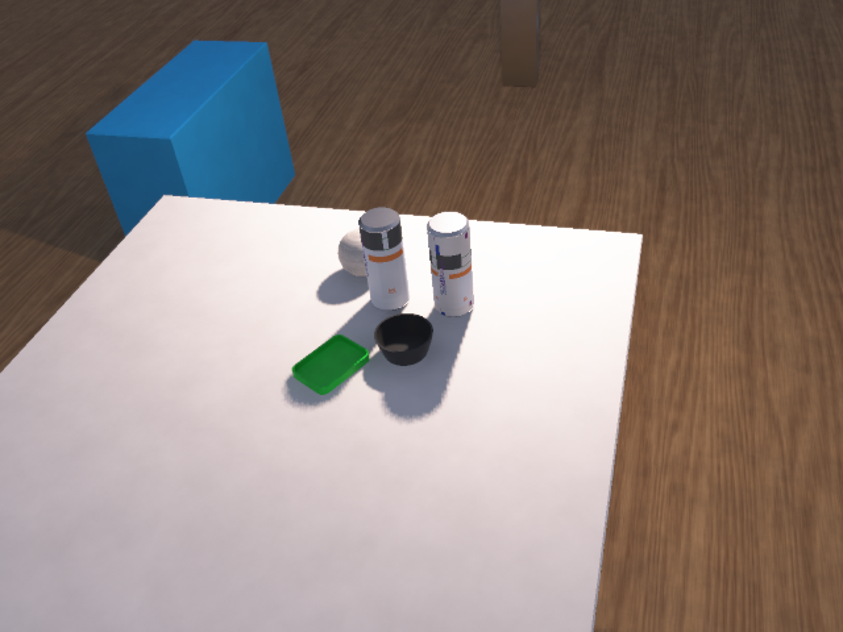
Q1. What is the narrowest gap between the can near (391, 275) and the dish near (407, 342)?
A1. 1.6 in.

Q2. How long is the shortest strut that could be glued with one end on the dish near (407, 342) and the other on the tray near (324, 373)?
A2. 0.5 in.

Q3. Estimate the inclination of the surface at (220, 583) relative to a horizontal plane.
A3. 0 deg.

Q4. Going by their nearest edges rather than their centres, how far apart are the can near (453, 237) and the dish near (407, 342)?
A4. 1.5 in.

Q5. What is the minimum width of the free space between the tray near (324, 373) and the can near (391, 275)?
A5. 2.7 in.

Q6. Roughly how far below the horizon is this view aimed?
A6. 40 deg.

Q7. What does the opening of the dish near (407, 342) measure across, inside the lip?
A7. 2.7 in.

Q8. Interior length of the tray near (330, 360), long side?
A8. 3.1 in.

